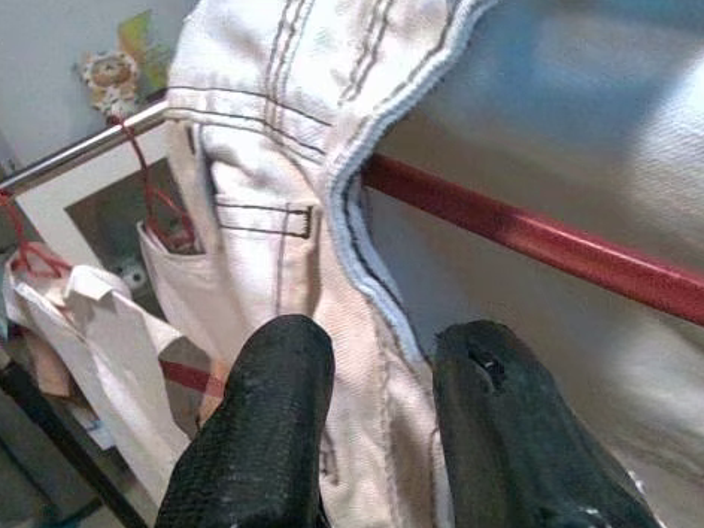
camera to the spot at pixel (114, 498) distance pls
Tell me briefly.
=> 25.9in or so.
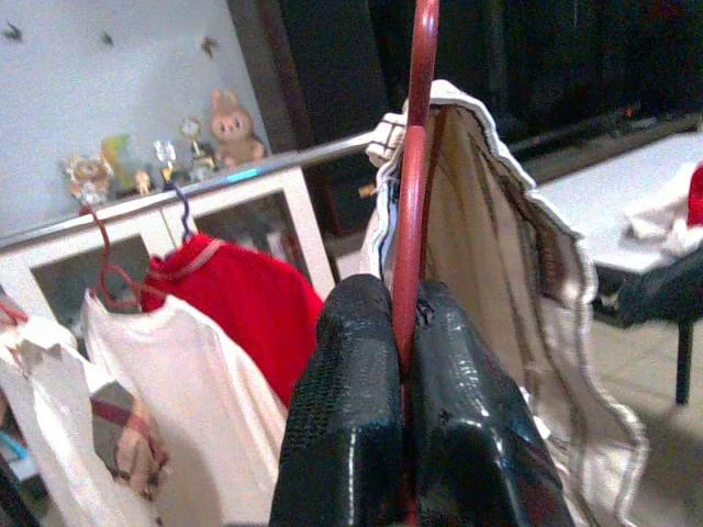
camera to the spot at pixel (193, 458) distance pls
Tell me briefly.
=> 24.2in or so.
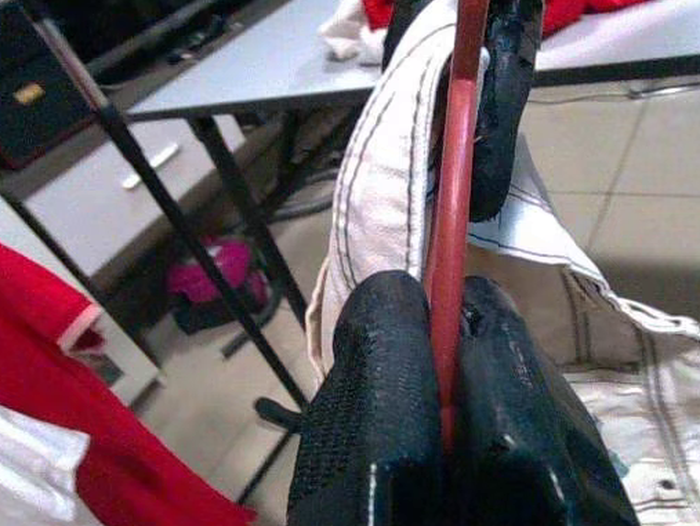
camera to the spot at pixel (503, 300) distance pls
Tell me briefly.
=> 3.1in or so.
